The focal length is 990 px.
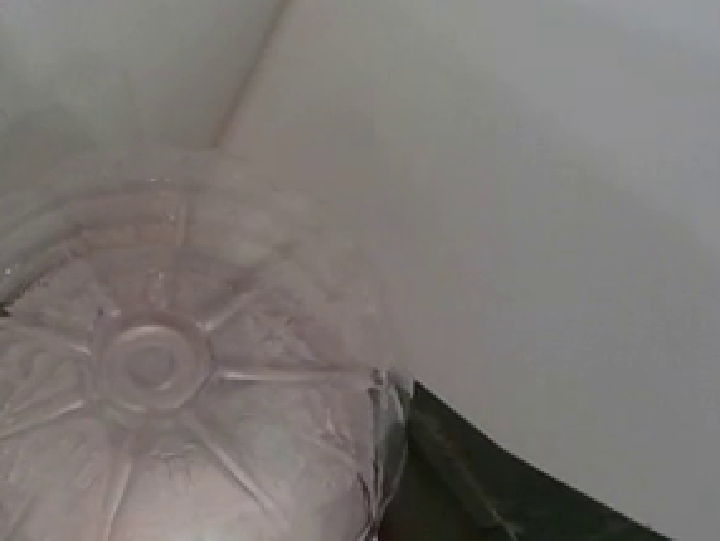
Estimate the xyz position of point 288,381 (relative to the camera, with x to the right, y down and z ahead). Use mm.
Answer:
(-9, 14, 123)

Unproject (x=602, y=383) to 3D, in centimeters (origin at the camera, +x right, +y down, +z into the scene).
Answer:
(3.4, 1.6, 15.0)

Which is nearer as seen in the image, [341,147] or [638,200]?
[638,200]

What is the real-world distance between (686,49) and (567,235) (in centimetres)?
3.0

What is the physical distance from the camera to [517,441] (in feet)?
0.517

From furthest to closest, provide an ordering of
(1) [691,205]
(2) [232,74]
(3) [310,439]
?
(2) [232,74] > (1) [691,205] > (3) [310,439]

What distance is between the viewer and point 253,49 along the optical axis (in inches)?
6.57

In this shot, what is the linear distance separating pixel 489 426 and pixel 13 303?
77 millimetres

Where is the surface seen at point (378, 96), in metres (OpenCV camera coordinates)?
(0.003, -0.028, 0.163)

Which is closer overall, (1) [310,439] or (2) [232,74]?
(1) [310,439]

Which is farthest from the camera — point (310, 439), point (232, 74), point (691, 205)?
point (232, 74)

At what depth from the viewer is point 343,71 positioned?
0.166m

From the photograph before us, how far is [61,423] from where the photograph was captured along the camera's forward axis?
4.51 inches

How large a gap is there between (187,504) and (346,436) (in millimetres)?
22

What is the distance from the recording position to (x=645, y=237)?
14.5cm

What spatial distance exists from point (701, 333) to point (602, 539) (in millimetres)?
63

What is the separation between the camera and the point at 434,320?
162mm

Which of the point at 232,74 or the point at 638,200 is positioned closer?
the point at 638,200

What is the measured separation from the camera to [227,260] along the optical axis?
0.129m

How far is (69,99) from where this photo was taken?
0.423 feet

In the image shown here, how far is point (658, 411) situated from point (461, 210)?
0.041 meters

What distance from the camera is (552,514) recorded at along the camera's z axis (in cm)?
9.3
